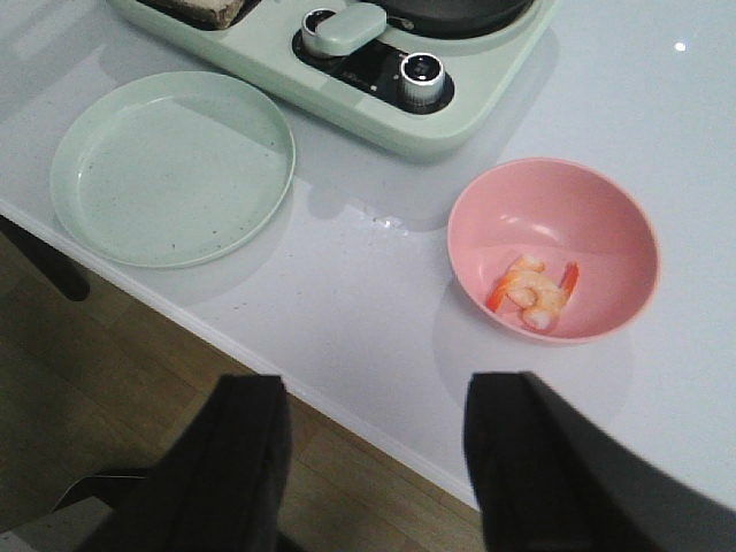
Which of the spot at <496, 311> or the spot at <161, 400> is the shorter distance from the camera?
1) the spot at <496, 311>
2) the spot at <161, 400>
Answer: 1) the spot at <496, 311>
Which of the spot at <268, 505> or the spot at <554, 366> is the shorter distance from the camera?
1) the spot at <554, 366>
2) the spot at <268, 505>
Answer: 2) the spot at <268, 505>
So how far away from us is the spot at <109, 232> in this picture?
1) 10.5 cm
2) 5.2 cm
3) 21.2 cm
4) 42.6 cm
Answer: 4) 42.6 cm
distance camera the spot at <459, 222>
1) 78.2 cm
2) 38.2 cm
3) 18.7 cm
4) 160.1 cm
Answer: 2) 38.2 cm
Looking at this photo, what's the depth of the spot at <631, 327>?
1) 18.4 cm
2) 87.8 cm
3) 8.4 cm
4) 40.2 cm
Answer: 4) 40.2 cm
